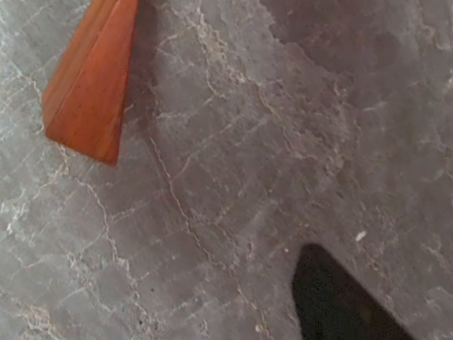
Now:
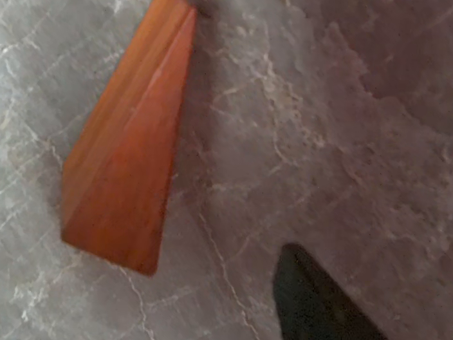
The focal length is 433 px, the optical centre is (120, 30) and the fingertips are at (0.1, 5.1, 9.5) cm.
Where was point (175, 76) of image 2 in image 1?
[129, 7]
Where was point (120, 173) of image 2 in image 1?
[89, 81]
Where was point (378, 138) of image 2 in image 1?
[285, 75]
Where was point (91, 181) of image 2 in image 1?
[67, 89]
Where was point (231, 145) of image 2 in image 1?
[174, 81]
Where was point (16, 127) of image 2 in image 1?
[5, 65]
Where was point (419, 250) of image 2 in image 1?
[320, 167]
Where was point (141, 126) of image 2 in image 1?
[105, 45]
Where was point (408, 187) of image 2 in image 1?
[310, 115]
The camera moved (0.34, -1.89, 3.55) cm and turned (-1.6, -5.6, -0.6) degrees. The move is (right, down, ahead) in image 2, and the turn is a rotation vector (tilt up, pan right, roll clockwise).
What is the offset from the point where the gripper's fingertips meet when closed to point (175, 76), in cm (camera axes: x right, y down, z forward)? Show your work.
Same point in image 1: (129, 7)
Lens distortion: small
Corrected for the turn = (129, 7) rotated by (1.6, 5.6, 0.6) degrees = (172, -5)
Parallax in y = -5 - 76 = -81 px
Pixels from centre = -5 - 30 = -35 px
Depth = (focal length · move down - pixels from centre · move ahead) / parallax = (433 · (-1.89) - (-35) · 3.55) / (-81) = (-818.37 - (-124.25)) / (-81) = -694.12 / (-81) = 8.6 cm
Right of the camera = (x - centre x) · depth / focal length = (175 - 120) · 8.6 / 433 = 1.1 cm
Down from the camera = (y - centre y) · depth / focal length = (76 - 30) · 8.6 / 433 = 0.9 cm
Offset = (right, down, depth) - fingertips = (1.1, 0.9, 8.6) - (0.1, 5.1, 9.5) = (1.0, -4.2, -0.9) cm
Between the fingers? no
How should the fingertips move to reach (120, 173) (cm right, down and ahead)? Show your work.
Same point in image 1: (89, 81)
Lens distortion: small
Corrected for the turn = (89, 81) rotated by (1.6, 5.6, 0.6) degrees = (131, 69)
Parallax in y = 69 - 173 = -104 px
Pixels from centre = 69 - 30 = 39 px
Depth = (focal length · move down - pixels from centre · move ahead) / parallax = (433 · (-1.89) - 39 · 3.55) / (-104) = (-818.37 - 138.45) / (-104) = -956.82 / (-104) = 9.2 cm
Right of the camera ≈ 0.0 cm
Down from the camera ≈ 2.8 cm
Offset = (right, down, depth) - fingertips = (0.0, 2.8, 9.2) - (0.1, 5.1, 9.5) = (-0.1, -2.3, -0.3) cm
Between the fingers? no
